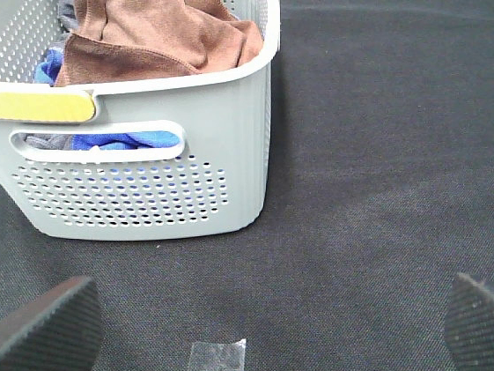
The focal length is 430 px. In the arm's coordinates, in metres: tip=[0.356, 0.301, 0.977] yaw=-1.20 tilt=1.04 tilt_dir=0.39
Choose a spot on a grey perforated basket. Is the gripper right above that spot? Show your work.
Grey perforated basket: pixel (151, 175)
Where the gripper would land: below the picture
Error right in the picture ≈ -0.097 m
Error up in the picture ≈ 0.175 m
Picture right, in the arm's axes = (cos(yaw), sin(yaw)) = (cos(-1.20), sin(-1.20)) = (0.362, -0.932)
Picture up, in the arm's axes = (-sin(yaw), cos(yaw)) = (0.932, 0.362)
Move = error right · picture right + error up · picture up = -0.097 · (0.362, -0.932) + 0.175 · (0.932, 0.362) = (0.128, 0.154) m
Target = tip + move = (0.356, 0.301) + (0.128, 0.154) = (0.484, 0.455) m
Distance to move = √(0.128² + 0.154²) = 0.200 m
Lined up (within 0.02 m)? 0.200 ≥ 0.02, so no
